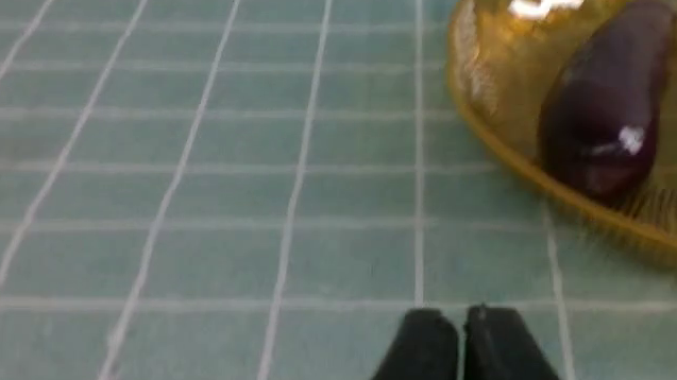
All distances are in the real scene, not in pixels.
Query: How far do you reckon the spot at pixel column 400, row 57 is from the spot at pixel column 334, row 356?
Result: 7.3 inches
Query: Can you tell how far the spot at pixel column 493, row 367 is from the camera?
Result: 3.8 inches
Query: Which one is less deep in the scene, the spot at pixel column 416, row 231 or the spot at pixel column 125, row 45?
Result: the spot at pixel column 416, row 231
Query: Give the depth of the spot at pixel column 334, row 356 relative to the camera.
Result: 12.1 inches
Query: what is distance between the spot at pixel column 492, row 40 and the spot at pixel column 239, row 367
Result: 7.5 inches
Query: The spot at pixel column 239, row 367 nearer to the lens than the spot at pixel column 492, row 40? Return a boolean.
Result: true
